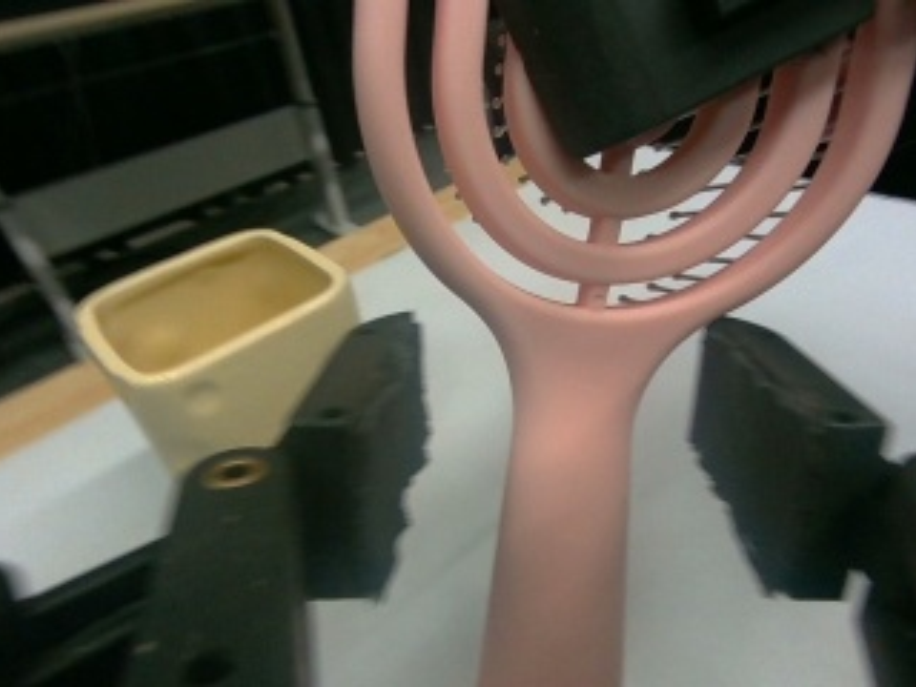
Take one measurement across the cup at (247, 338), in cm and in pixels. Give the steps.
Physical size ≈ 7.8 cm
Opposite edges: (122, 394), (350, 294)
Size in pixels = sqrt((350 - 122)^2 + (394 - 294)^2) = 249 px
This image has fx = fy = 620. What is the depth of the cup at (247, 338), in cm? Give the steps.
Depth = focal length * physical size / size in pixels = 620 * 7.8 / 249 = 19.4 cm
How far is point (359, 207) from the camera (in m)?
2.008
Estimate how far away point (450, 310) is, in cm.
40.1
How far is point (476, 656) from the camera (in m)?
0.223
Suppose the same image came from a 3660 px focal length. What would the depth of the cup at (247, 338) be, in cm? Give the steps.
Depth = focal length * physical size / size in pixels = 3660 * 7.8 / 249 = 114.7 cm
